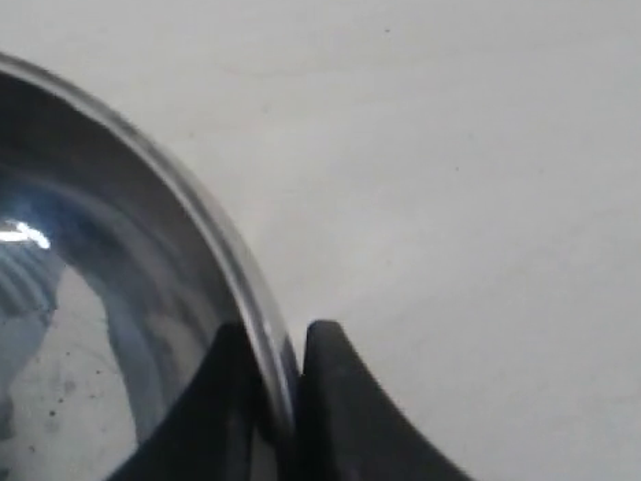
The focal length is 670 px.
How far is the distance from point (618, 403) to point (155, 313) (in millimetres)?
95

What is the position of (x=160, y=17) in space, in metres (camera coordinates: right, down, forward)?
(-0.041, -0.058, 0.170)

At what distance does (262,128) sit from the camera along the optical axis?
0.531ft

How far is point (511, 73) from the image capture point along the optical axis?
0.512ft

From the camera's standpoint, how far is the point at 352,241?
0.509 ft

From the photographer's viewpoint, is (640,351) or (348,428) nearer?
(348,428)

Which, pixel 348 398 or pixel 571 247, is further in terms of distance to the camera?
pixel 571 247

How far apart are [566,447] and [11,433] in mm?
112

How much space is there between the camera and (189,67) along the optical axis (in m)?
0.167

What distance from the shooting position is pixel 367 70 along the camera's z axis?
161mm

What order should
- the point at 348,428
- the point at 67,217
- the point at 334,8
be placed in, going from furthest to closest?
the point at 334,8
the point at 67,217
the point at 348,428

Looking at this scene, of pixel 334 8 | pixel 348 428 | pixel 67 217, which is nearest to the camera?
pixel 348 428

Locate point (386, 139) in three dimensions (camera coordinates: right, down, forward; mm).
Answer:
(16, -24, 158)

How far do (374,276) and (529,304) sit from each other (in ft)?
0.108

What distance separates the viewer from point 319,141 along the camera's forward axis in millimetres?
159

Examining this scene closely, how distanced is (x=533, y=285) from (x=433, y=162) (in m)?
0.034

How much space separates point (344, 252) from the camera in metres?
0.155

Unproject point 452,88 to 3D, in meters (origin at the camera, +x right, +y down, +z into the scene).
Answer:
(0.031, -0.035, 0.157)

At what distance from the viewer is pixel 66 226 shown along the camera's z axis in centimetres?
13.9

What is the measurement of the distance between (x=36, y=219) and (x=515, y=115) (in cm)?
10.8

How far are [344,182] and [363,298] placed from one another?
0.027 meters

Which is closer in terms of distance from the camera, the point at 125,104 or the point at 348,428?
the point at 348,428

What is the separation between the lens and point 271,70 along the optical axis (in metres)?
0.164
